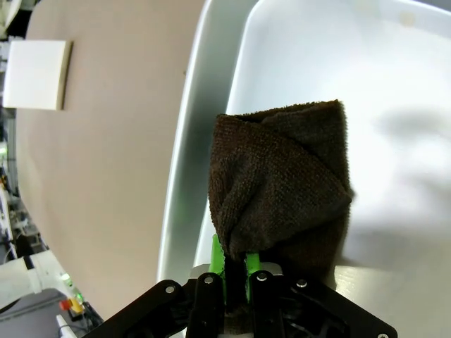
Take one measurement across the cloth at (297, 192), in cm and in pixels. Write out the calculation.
True size ≈ 7.3 cm
Endpoints: (209, 201), (349, 188)
Size in the image = sqrt((349 - 209)^2 + (201 - 188)^2) = 141 px
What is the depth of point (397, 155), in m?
0.11
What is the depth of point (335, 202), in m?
0.12
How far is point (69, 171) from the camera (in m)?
0.33
